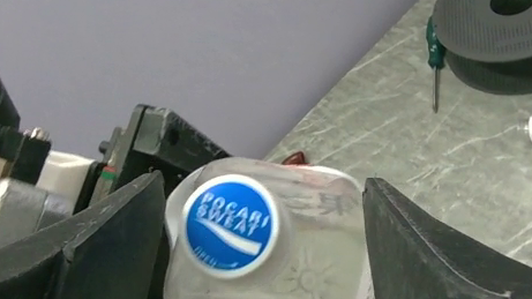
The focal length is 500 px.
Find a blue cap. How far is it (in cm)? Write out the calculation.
Pixel: (229, 211)
Endpoints: (207, 181), (253, 268)
Span in the image = sqrt((253 - 207)^2 + (268 - 181)^2) = 98 px
True span: about 2.7 cm
Distance = focal length * true span / span in the image = 500 * 2.7 / 98 = 13.8 cm
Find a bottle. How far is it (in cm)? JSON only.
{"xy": [269, 263], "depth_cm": 13.6}
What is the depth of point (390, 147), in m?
0.658
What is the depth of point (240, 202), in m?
0.138
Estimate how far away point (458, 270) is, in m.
0.077
